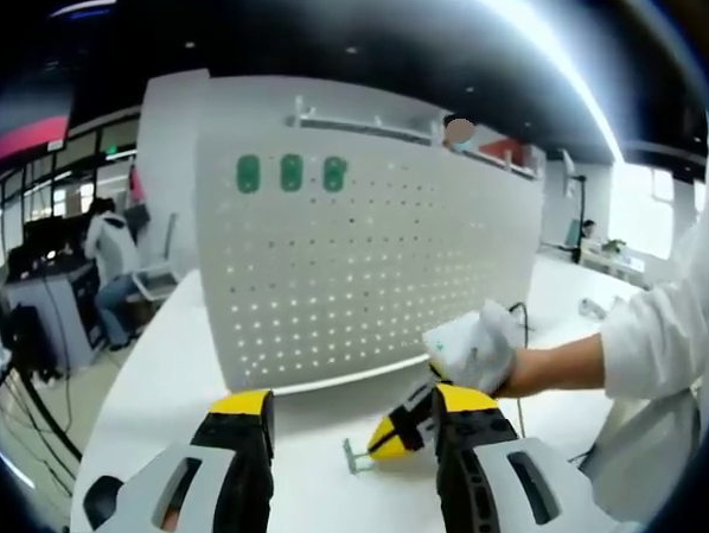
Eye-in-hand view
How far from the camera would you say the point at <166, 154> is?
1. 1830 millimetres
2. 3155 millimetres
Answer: 1. 1830 millimetres
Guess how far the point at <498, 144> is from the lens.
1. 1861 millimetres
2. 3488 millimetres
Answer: 2. 3488 millimetres
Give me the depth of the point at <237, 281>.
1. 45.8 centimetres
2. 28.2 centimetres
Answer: 2. 28.2 centimetres
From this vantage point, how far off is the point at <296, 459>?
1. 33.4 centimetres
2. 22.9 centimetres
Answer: 2. 22.9 centimetres
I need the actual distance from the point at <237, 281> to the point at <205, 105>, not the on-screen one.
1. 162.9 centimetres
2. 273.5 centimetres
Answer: 2. 273.5 centimetres
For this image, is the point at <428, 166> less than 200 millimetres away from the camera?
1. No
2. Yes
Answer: 1. No
